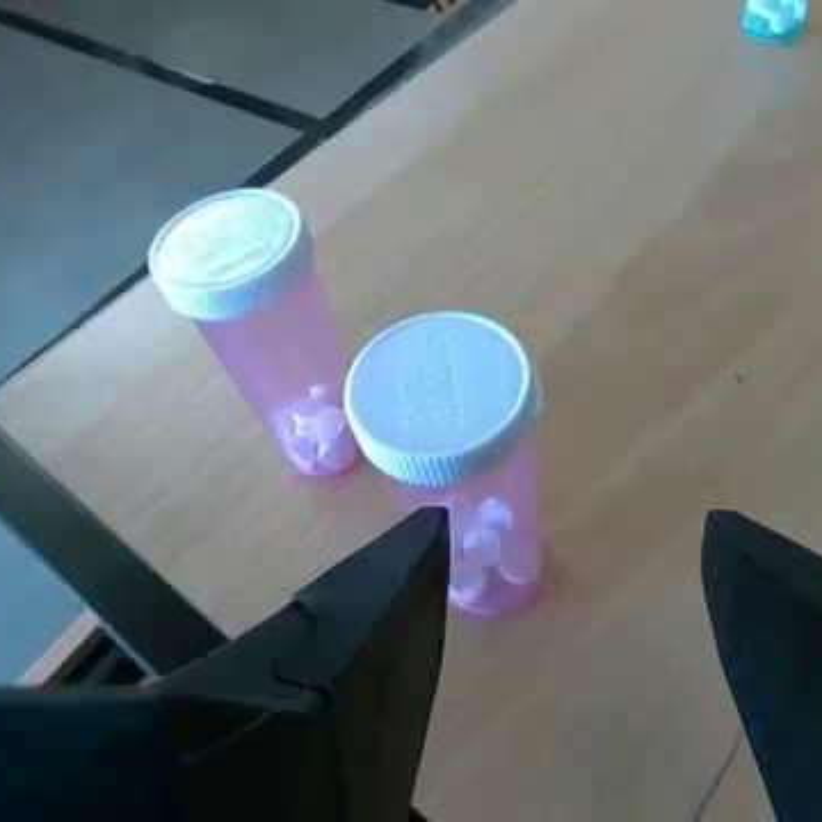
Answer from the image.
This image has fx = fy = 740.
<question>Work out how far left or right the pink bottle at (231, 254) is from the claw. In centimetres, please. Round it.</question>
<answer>Left: 6 centimetres</answer>
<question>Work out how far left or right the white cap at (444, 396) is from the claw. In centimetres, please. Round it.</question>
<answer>Left: 2 centimetres</answer>
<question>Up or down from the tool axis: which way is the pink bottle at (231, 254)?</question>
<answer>Up</answer>
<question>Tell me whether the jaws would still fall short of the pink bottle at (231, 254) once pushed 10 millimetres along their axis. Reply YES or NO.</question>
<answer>YES</answer>
